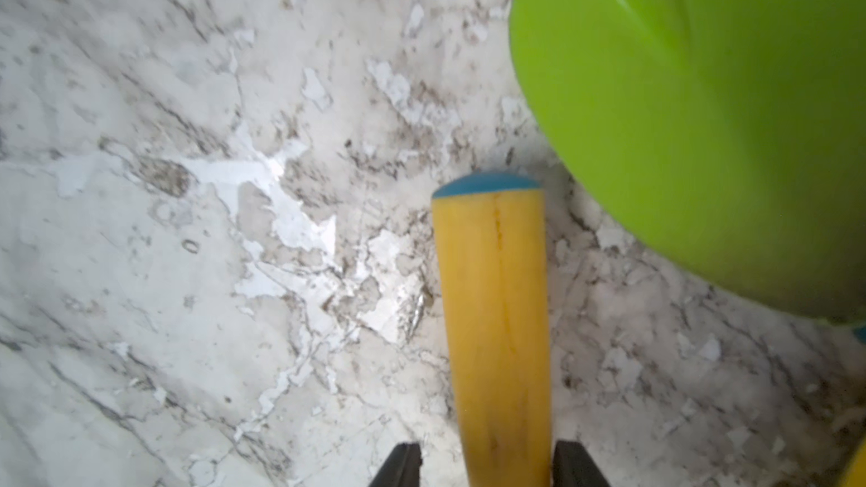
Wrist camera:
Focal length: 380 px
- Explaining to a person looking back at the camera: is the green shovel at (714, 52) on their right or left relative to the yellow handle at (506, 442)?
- Left
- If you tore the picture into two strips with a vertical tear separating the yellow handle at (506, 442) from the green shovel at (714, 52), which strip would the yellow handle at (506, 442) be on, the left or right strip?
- Left
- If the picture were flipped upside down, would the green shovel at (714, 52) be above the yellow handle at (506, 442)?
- No
